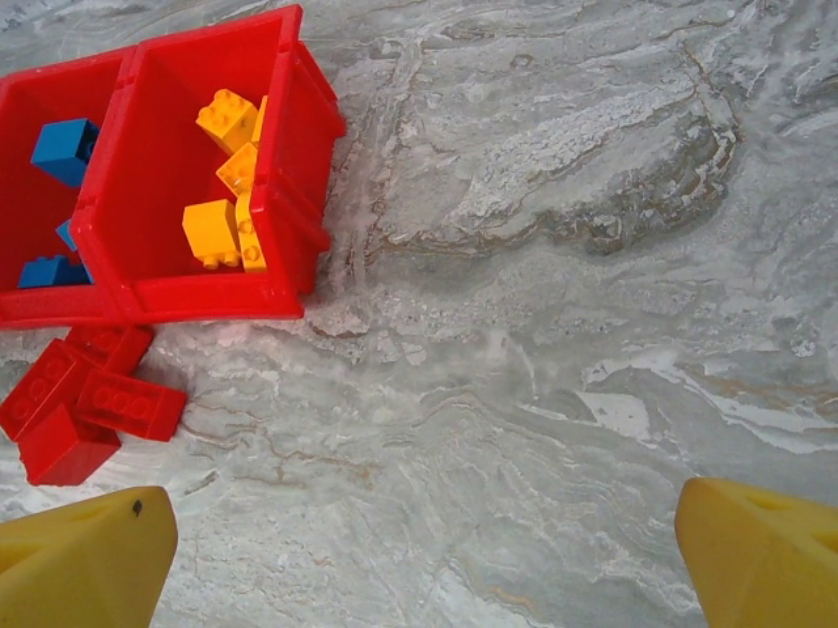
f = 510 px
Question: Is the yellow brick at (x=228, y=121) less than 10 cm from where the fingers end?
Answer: no

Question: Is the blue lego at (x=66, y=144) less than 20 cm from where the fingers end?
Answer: no

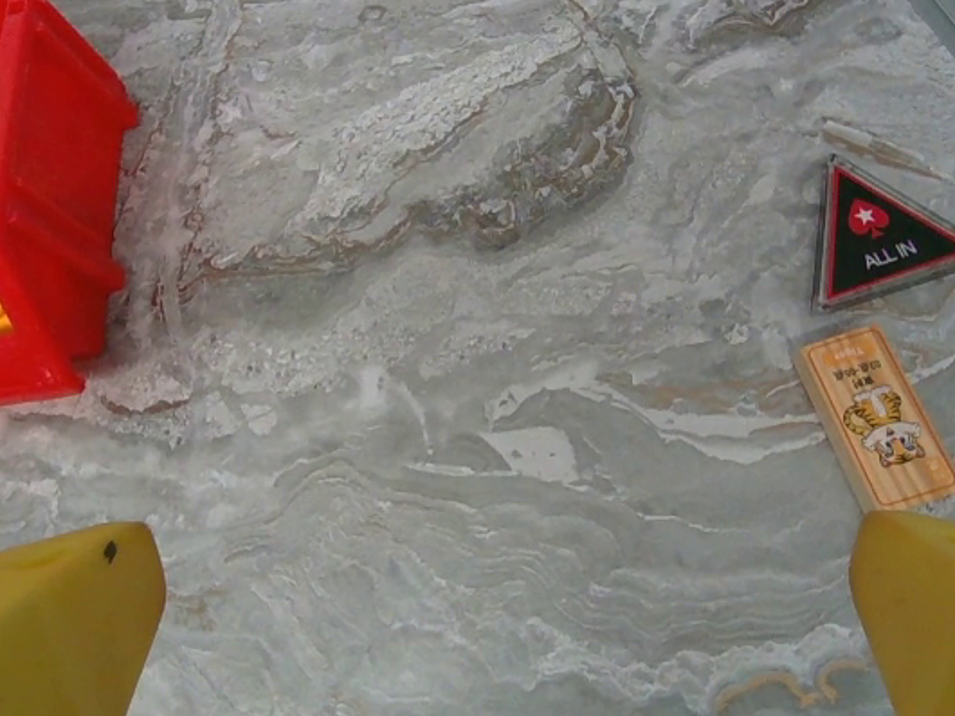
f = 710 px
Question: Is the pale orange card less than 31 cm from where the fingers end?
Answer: yes

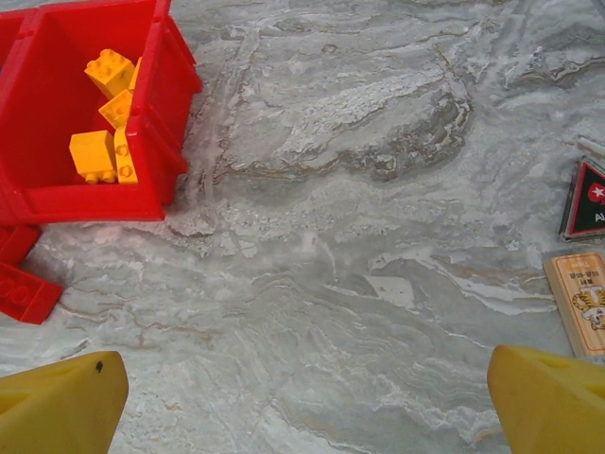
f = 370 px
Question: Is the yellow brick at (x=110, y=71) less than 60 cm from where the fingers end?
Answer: yes

